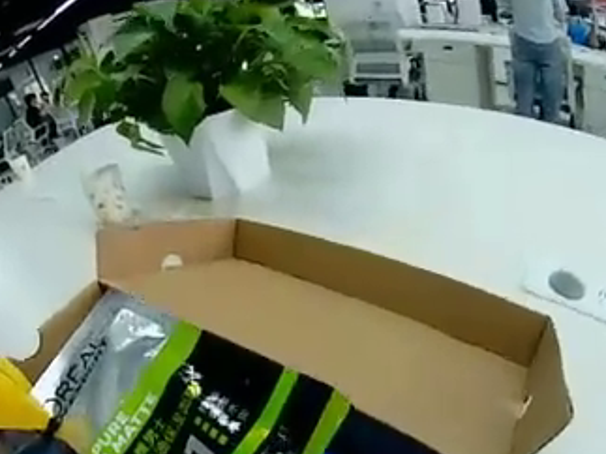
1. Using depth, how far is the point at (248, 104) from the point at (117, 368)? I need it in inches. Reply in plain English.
About 14.1 inches.
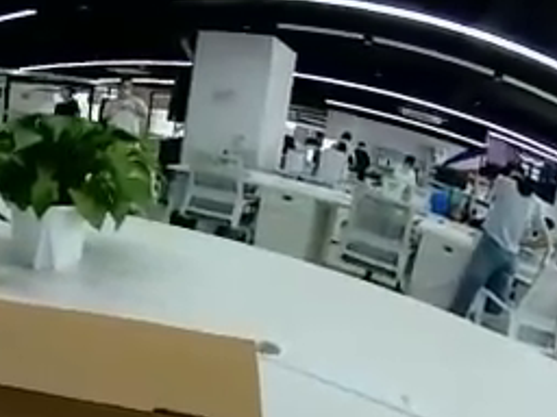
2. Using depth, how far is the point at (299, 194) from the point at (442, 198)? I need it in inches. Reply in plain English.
About 126.3 inches.
